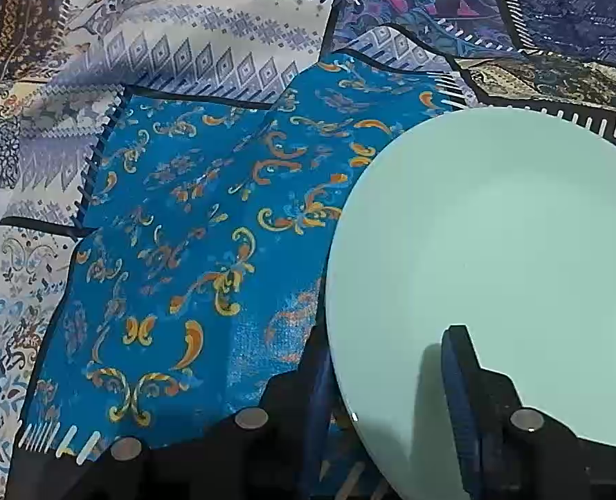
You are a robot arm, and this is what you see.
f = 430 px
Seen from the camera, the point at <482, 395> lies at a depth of 8.3 centimetres.
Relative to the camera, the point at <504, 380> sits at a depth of 8.8 centimetres.
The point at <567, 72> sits 25.9 centimetres from the camera.
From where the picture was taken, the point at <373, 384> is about 10.9 centimetres away.
